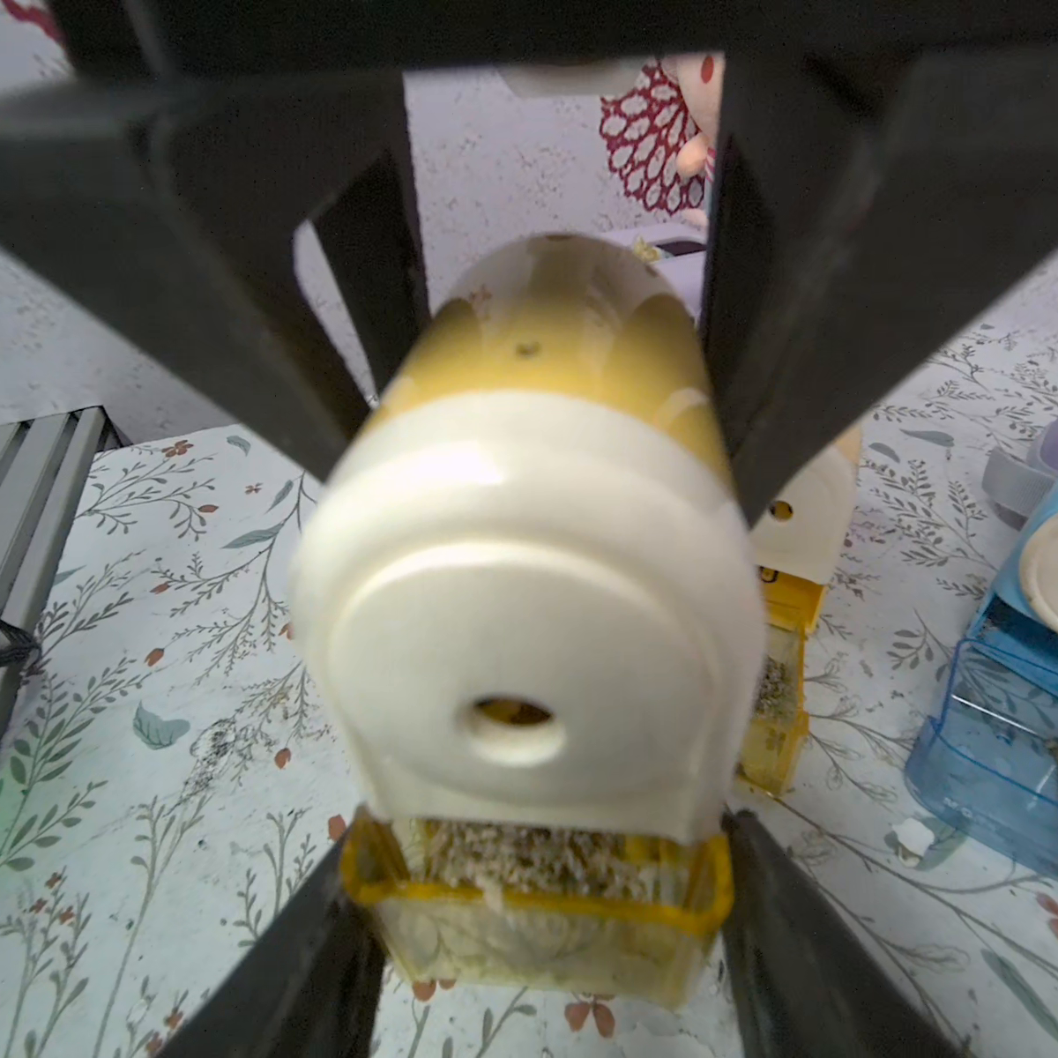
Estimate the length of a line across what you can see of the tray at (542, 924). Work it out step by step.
True size ≈ 4.6 cm
Edge pixels: (353, 898), (722, 922)
Apparent size = √((722 − 353)² + (922 − 898)²) = 370 px
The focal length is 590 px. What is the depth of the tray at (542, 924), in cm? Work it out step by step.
Distance = focal length × true size ÷ apparent size = 590 × 4.6 ÷ 370 = 7.3 cm
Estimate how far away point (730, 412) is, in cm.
7.2
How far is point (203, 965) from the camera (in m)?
0.166
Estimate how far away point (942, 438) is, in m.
0.380
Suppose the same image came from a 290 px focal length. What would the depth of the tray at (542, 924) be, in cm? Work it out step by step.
Distance = focal length × true size ÷ apparent size = 290 × 4.6 ÷ 370 = 3.6 cm
